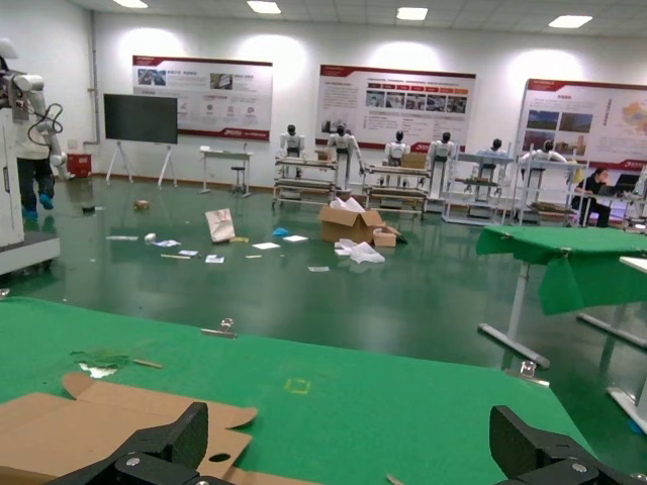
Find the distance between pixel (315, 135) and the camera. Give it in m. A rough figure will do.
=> 6.4 metres
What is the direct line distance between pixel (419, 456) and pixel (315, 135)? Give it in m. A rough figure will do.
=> 6.2 metres
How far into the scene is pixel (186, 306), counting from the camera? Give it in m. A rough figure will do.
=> 2.6 metres
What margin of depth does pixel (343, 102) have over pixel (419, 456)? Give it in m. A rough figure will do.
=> 5.7 metres
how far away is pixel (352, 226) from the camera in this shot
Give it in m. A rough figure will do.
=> 4.3 metres
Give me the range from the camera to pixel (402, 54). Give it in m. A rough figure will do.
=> 5.9 metres
